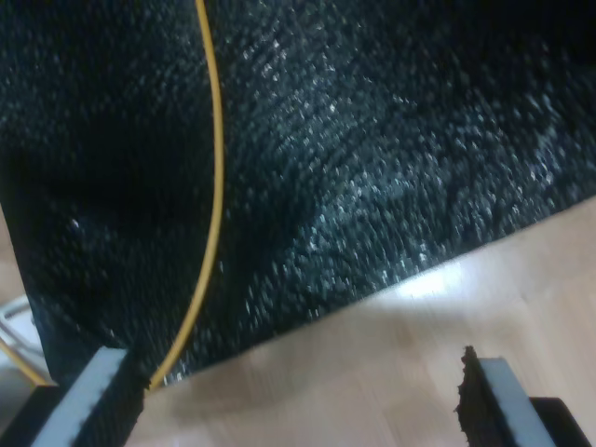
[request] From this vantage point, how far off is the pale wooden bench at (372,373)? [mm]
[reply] approx. 359 mm
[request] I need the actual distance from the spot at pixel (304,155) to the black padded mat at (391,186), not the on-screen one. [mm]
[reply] approx. 62 mm
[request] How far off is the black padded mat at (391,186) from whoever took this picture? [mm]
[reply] approx. 371 mm
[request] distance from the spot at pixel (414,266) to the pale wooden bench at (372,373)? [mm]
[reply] approx. 73 mm
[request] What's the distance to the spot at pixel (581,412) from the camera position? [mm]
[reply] approx. 341 mm
